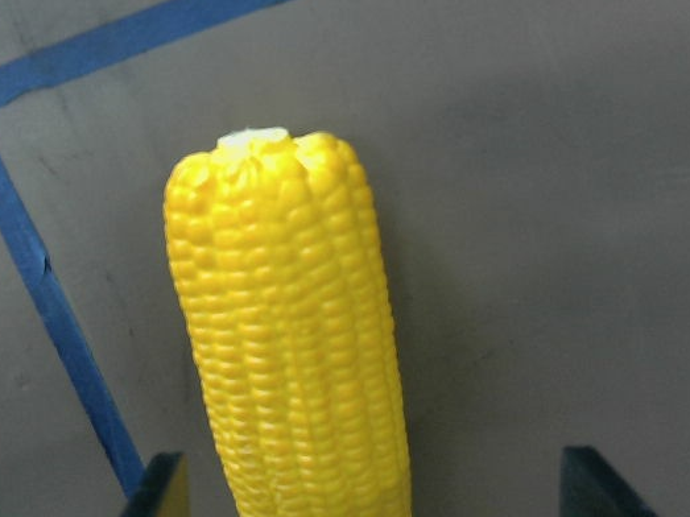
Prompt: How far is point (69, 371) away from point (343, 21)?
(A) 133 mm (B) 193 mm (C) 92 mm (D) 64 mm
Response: A

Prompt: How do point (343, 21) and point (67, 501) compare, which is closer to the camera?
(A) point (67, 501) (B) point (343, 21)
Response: B

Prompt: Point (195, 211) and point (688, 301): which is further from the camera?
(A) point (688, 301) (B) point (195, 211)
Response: A

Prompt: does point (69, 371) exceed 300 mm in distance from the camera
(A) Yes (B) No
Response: B

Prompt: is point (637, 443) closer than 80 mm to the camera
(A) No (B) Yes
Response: A

